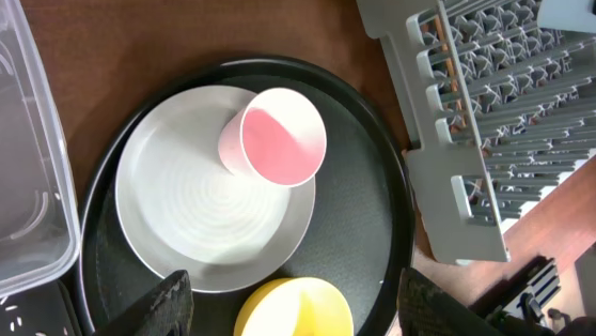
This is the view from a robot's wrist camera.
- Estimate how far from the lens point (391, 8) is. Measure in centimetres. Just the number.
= 39.5
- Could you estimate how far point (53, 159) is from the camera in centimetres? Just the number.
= 19.0
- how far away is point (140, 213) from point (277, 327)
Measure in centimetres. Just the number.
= 17.9
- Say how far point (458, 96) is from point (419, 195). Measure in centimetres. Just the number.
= 14.1
